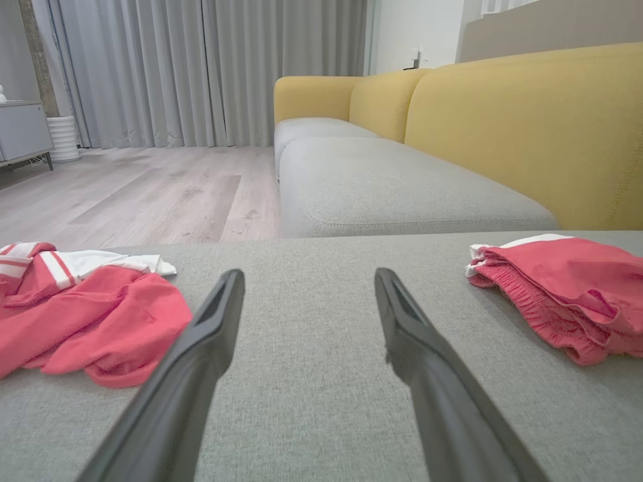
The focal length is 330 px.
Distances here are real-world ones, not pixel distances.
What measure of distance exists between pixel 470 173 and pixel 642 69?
41.6cm

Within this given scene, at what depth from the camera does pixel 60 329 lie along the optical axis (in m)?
0.229

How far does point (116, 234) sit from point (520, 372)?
1.537m

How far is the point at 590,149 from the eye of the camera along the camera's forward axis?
68.8 cm

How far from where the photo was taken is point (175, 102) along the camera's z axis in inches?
131.12

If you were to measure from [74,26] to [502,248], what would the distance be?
4.131 m

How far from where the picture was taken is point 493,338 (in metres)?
0.259

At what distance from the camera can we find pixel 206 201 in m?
1.811

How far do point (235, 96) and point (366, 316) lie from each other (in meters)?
3.607

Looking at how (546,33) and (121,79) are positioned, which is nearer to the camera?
(546,33)

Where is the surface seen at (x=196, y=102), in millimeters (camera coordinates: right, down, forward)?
(-1283, -1429, 3354)

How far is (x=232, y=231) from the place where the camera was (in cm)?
141.9

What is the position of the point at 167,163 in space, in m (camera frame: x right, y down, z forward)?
(-1.276, -0.649, 2.687)

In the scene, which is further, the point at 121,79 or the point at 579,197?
the point at 121,79

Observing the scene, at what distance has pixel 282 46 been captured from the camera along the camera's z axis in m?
3.304

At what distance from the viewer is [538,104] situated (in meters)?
0.826

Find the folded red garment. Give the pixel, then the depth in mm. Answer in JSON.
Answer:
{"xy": [590, 295], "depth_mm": 226}

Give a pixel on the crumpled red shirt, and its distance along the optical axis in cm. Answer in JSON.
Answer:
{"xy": [55, 314], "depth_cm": 23.0}
